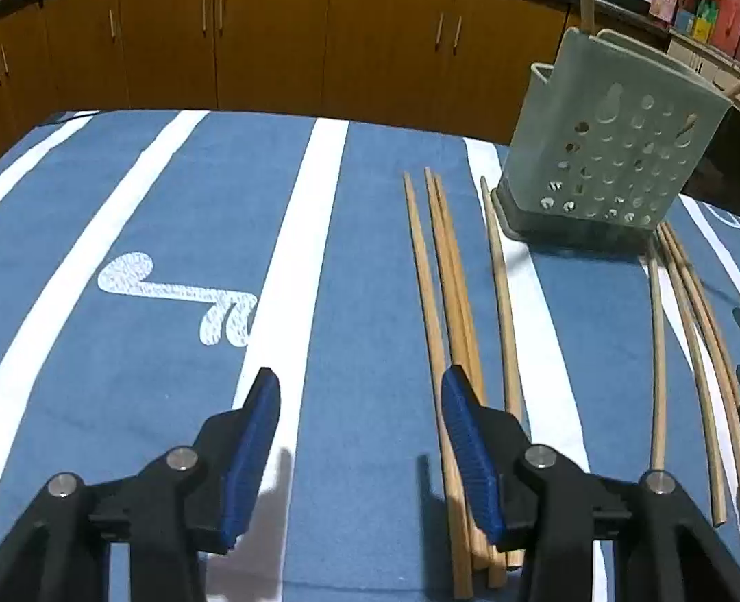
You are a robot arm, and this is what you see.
depth to the point at column 569, row 118 (m) = 0.202
front-most of the point at column 195, row 351, the point at column 612, row 277 = point at column 195, row 351
the point at column 569, row 118 to the point at column 145, row 141 dist (m) = 0.325
which farther the point at column 53, row 92 vs the point at column 145, row 141 = point at column 53, row 92
d_depth(the point at column 124, row 189, the point at column 310, row 525) (m) = 0.117
